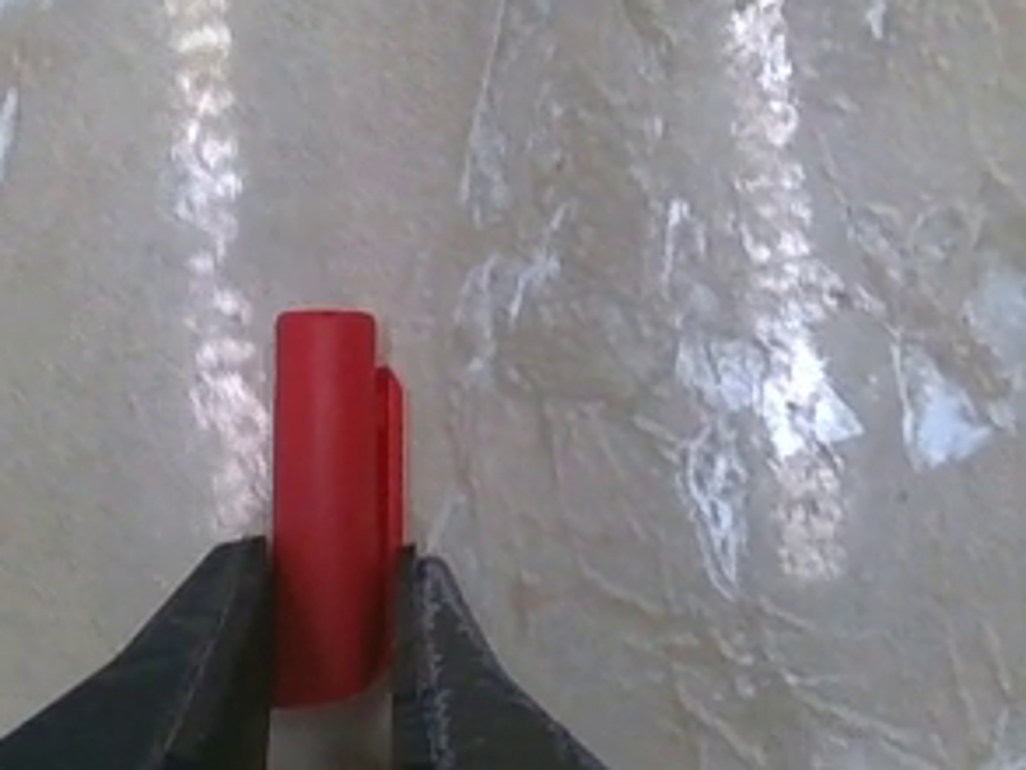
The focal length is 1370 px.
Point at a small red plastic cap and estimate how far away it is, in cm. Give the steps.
Position in the image: (334, 530)
Edges: (337, 313), (337, 698)
Span in pixels = 698 − 313 = 385 px
Real span ≈ 3.9 cm
Depth = focal length × real span / span in pixels = 1370 × 3.9 / 385 = 13.9 cm
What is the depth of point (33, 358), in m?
0.15
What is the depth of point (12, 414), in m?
0.15
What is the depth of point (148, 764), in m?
0.09
